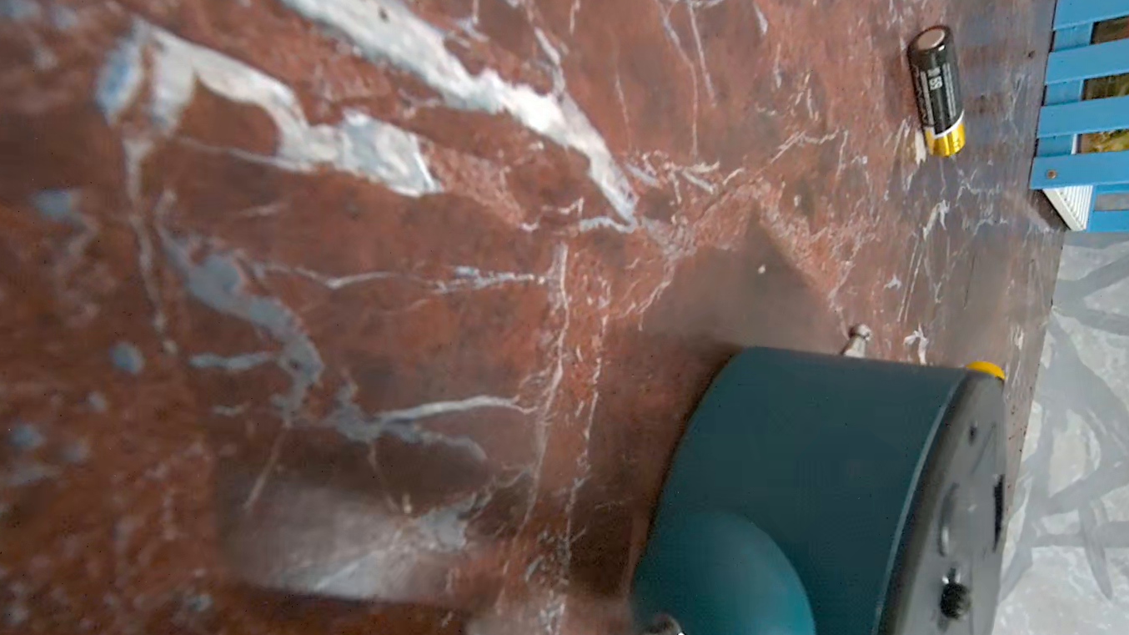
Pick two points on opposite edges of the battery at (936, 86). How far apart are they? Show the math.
Actual size: about 5.0 cm
Edge pixels: (928, 28), (947, 155)
Size in the image = sqrt((947 - 928)^2 + (155 - 28)^2) = 128 px
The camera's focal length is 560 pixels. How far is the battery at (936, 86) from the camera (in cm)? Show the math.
Depth = focal length * actual size / size in the image = 560 * 5.0 / 128 = 21.9 cm
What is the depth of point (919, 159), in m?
0.24
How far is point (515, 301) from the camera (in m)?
0.09
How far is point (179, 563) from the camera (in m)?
0.07
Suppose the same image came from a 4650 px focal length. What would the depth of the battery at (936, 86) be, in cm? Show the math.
Depth = focal length * actual size / size in the image = 4650 * 5.0 / 128 = 181.6 cm
